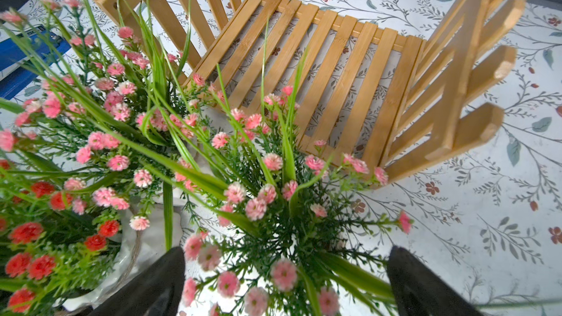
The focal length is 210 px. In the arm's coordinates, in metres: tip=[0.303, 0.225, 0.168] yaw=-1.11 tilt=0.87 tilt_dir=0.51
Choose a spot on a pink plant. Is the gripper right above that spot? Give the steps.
Pink plant: pixel (229, 285)
Spot straight below the gripper: (292, 261)
Gap right in the picture ≈ -0.029 m
Gap up in the picture ≈ -0.010 m
Picture right, in the arm's axes = (cos(yaw), sin(yaw)) = (cos(-1.11), sin(-1.11)) = (0.445, -0.896)
Picture up, in the arm's axes = (-sin(yaw), cos(yaw)) = (0.896, 0.445)
Move = gap right * picture right + gap up * picture up = -0.029 * (0.445, -0.896) + (-0.010) * (0.896, 0.445) = (-0.022, 0.022) m
Goal = tip + move = (0.303, 0.225) + (-0.022, 0.022) = (0.281, 0.247) m
Length of the move = sqrt((-0.022)^2 + 0.022^2) = 0.031 m
Lined up (within 0.02 m)? 0.031 >= 0.02, so no
